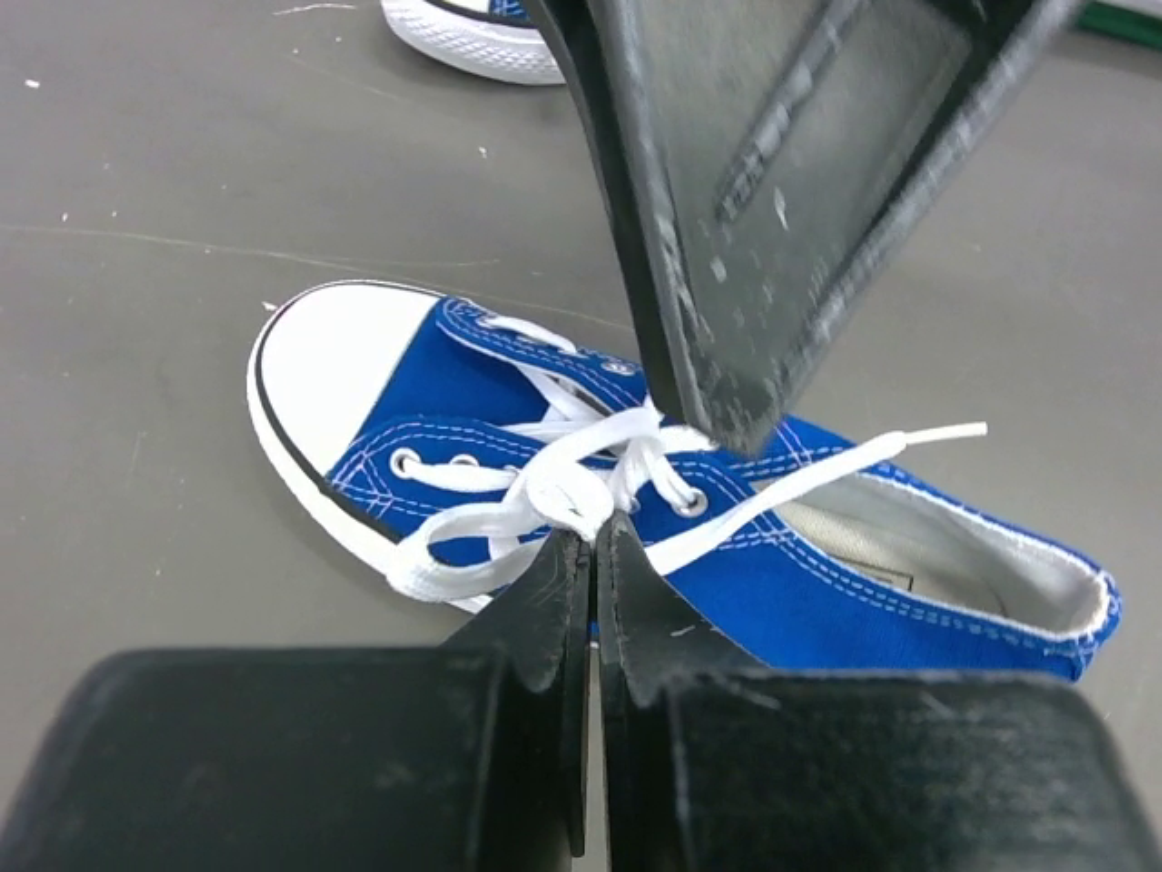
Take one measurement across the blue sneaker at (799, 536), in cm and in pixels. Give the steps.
Physical size ≈ 23.8 cm
Opposite edges: (250, 402), (1119, 615)
Size in pixels = √((1119 - 250)² + (615 - 402)²) = 895 px
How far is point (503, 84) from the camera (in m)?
0.333
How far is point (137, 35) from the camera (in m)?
0.351
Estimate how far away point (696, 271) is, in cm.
10.4
